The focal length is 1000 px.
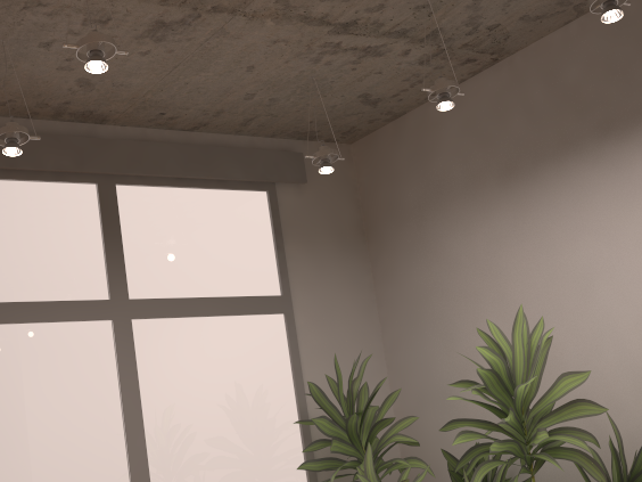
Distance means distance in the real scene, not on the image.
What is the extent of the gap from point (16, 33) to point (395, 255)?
8.35 ft

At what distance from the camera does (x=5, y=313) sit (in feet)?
14.7

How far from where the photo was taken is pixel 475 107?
5232 millimetres

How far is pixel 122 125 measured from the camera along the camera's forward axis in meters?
5.13

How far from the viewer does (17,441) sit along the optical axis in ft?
14.4

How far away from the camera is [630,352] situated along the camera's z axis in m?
4.46

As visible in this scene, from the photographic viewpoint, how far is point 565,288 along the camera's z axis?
4.75m

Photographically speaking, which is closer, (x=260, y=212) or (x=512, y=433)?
(x=512, y=433)

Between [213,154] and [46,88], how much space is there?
1102mm

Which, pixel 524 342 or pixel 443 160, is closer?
pixel 524 342

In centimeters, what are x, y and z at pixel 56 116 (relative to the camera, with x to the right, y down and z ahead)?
(-129, -60, 487)

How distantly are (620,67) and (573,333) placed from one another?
3.92 feet

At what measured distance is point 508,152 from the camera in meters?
5.04

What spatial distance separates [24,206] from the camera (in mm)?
4694

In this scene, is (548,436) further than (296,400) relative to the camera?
No

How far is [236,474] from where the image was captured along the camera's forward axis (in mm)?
4982

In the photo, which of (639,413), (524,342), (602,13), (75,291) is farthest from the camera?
(75,291)

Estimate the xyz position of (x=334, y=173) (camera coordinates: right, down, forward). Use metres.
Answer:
(0.07, -0.39, 5.89)

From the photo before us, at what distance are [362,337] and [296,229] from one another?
720 millimetres

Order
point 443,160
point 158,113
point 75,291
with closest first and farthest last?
point 75,291 < point 158,113 < point 443,160

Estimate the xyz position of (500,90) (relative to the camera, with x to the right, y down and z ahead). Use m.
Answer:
(0.88, -0.74, 5.10)

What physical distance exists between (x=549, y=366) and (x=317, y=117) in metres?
1.80

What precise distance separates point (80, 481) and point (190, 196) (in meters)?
1.59
